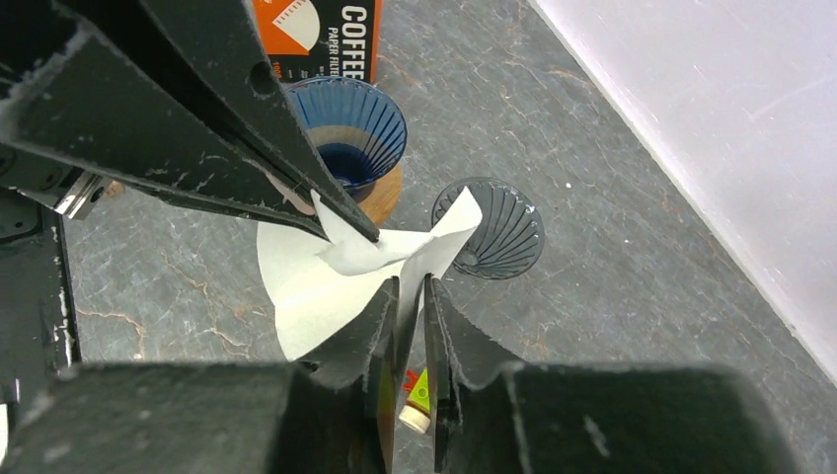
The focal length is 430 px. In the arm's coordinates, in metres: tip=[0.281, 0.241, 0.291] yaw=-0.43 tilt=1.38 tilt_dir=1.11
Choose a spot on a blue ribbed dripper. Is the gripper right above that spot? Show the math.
Blue ribbed dripper: at (352, 133)
Where the gripper would land: (411, 286)
Gap right in the image ≈ -0.028 m
Gap up in the image ≈ 0.171 m
Image right, in the arm's axes = (cos(yaw), sin(yaw)) = (cos(-0.43), sin(-0.43)) = (0.909, -0.417)
Image up, in the arm's axes = (-sin(yaw), cos(yaw)) = (0.417, 0.909)
Move = gap right * image right + gap up * image up = -0.028 * (0.909, -0.417) + 0.171 * (0.417, 0.909) = (0.046, 0.167) m
Target = tip + move = (0.281, 0.241) + (0.046, 0.167) = (0.327, 0.408) m
Distance to move = sqrt(0.046^2 + 0.167^2) = 0.173 m
Lined up (within 0.02 m)? 0.173 >= 0.02, so no
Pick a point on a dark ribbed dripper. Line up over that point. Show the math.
Dark ribbed dripper: at (498, 232)
Where the gripper would land: (411, 286)
Gap right in the image ≈ 0.127 m
Gap up in the image ≈ 0.160 m
Image right, in the arm's axes = (cos(yaw), sin(yaw)) = (cos(-0.43), sin(-0.43)) = (0.909, -0.417)
Image up, in the arm's axes = (-sin(yaw), cos(yaw)) = (0.417, 0.909)
Move = gap right * image right + gap up * image up = 0.127 * (0.909, -0.417) + 0.160 * (0.417, 0.909) = (0.182, 0.092) m
Target = tip + move = (0.281, 0.241) + (0.182, 0.092) = (0.463, 0.333) m
Distance to move = sqrt(0.182^2 + 0.092^2) = 0.204 m
Lined up before moving (within 0.02 m)? 0.204 >= 0.02, so no
